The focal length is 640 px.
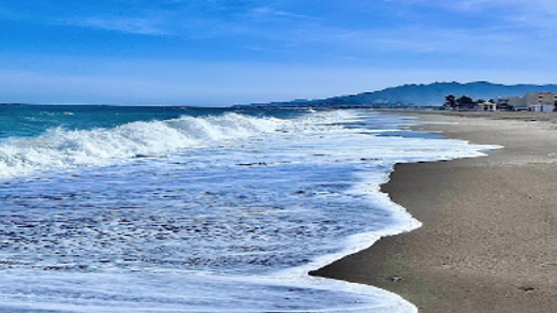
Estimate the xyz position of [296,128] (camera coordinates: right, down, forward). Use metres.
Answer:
(1.20, -1.94, 44.09)

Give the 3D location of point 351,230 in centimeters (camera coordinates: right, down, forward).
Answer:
(86, 88, 787)

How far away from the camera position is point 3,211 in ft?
30.0

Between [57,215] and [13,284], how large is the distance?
3.50 metres

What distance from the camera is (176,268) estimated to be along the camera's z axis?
607 centimetres

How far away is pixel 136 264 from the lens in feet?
20.3

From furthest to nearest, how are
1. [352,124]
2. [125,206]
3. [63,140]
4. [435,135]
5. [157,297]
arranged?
[352,124]
[435,135]
[63,140]
[125,206]
[157,297]

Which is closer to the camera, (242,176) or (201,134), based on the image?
(242,176)

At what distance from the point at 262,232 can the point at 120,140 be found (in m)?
17.3

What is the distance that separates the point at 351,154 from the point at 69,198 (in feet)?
33.7

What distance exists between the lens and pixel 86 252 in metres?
6.64

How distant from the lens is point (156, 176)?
45.4 ft

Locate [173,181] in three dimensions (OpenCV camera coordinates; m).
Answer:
(-2.10, 0.51, 12.78)

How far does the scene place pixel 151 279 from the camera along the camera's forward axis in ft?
18.6

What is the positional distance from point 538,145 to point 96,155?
1446cm

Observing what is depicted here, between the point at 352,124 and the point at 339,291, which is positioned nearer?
the point at 339,291

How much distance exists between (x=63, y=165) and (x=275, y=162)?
5557 millimetres

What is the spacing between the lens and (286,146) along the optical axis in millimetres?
23558

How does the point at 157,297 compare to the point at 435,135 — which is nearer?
the point at 157,297

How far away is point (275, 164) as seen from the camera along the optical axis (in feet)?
53.1

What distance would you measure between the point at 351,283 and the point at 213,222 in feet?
10.1

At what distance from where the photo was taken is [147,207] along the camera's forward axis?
9.51 metres

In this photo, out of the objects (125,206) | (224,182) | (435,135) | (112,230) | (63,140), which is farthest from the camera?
(435,135)
